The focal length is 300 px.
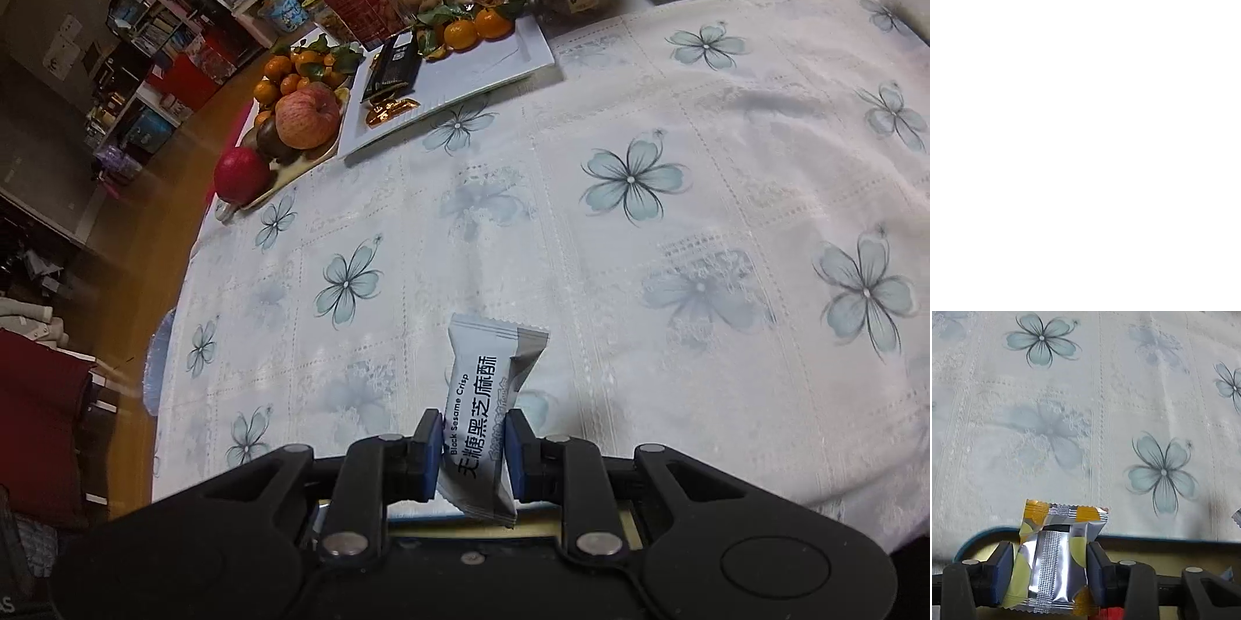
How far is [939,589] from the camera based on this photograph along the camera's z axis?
0.087 metres

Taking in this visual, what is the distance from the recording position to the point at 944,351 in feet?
0.875

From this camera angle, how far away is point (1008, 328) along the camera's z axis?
11.67 inches

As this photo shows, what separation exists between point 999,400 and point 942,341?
0.317ft

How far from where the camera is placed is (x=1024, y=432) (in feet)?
0.857

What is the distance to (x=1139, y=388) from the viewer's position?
313 millimetres

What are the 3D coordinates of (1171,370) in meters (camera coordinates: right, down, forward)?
(0.101, -0.111, 0.338)

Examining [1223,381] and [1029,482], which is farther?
[1223,381]

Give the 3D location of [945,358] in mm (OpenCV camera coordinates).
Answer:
(-136, -108, 264)

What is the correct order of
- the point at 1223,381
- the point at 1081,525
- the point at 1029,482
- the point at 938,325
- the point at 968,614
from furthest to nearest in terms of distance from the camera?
the point at 1223,381 → the point at 938,325 → the point at 1029,482 → the point at 1081,525 → the point at 968,614

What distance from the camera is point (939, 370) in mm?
258

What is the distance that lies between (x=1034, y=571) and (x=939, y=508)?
12.2 cm

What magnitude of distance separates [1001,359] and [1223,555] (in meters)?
0.289

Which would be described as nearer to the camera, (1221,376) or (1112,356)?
(1112,356)

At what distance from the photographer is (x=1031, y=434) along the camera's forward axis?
26.2 centimetres

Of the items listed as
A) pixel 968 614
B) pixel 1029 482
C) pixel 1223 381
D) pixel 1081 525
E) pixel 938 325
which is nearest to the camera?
pixel 968 614

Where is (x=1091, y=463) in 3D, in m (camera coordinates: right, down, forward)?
(0.004, -0.002, 0.269)

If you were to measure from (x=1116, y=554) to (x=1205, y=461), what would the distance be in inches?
5.58

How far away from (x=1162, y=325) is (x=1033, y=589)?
1.174 ft

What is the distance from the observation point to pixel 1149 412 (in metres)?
0.306

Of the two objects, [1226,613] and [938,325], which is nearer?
[1226,613]

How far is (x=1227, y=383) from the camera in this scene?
14.31 inches

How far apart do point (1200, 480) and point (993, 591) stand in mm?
250
